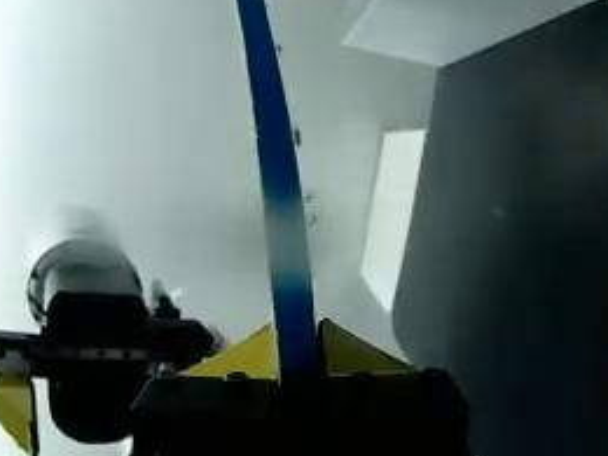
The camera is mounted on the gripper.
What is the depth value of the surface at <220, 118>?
1.5 m.
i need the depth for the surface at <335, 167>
1.5 m.
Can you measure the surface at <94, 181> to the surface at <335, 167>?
0.8 m.
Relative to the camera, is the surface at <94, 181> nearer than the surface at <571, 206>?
No.
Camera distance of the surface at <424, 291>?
0.6 m.
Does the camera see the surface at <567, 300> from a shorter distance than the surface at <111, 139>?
Yes.
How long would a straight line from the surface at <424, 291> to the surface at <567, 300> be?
0.3 m.
